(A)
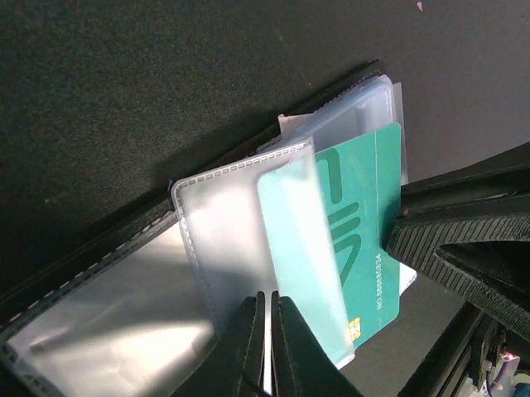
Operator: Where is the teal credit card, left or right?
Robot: right
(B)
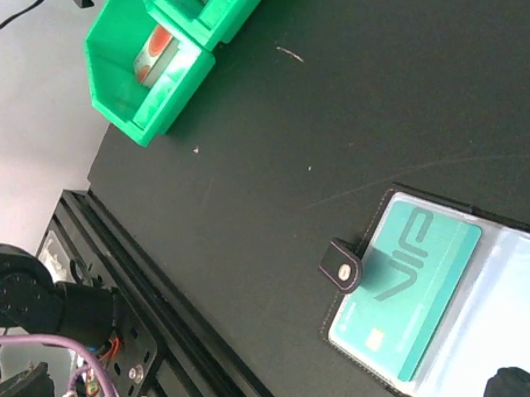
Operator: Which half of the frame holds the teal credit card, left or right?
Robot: right
